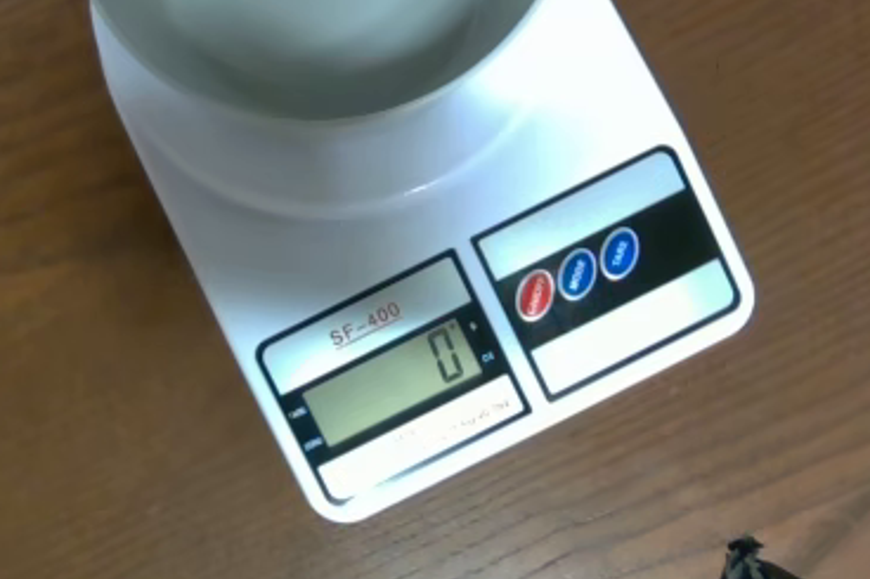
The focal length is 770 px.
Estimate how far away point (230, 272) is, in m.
0.23
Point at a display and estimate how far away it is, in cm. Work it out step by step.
Position in the image: (429, 365)
Opposite edges: (316, 418), (469, 345)
Span in the image = sqrt((469 - 316)^2 + (418 - 345)^2) = 170 px
Real span: about 5.1 cm
Depth = focal length * real span / span in the image = 770 * 5.1 / 170 = 23.1 cm
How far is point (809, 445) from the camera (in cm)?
24.4
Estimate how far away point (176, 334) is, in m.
0.25
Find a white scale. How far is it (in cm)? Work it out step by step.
Position in the image: (445, 310)
Opposite edges: (202, 281), (645, 69)
Span in the image = sqrt((645 - 202)^2 + (281 - 69)^2) = 491 px
Real span: about 15.0 cm
Depth = focal length * real span / span in the image = 770 * 15.0 / 491 = 23.5 cm
